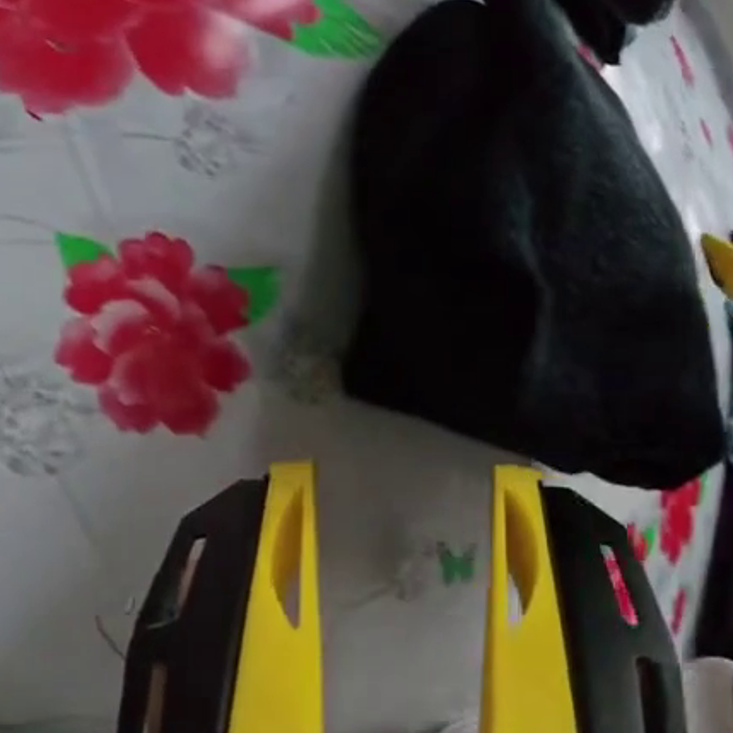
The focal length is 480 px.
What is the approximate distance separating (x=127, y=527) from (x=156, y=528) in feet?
0.041

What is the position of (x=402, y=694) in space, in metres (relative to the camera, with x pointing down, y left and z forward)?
(0.199, -0.019, 0.247)

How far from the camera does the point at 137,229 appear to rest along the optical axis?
0.198m

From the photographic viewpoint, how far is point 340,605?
23.2 cm

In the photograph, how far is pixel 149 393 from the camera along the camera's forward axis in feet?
0.629

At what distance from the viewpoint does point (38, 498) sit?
0.506ft

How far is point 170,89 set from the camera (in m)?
0.209

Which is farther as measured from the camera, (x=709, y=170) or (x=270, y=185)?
(x=709, y=170)

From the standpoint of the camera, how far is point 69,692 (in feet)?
0.477

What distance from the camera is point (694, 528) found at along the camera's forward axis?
0.638 meters

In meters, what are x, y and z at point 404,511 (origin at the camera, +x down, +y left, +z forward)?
(0.083, -0.021, 0.268)

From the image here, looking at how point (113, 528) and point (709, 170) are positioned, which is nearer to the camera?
point (113, 528)

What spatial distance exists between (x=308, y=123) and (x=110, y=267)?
0.445 feet

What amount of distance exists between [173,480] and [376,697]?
17.5cm

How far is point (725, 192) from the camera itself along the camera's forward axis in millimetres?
1015

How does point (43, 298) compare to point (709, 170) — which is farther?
point (709, 170)

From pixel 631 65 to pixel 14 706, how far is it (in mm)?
1012
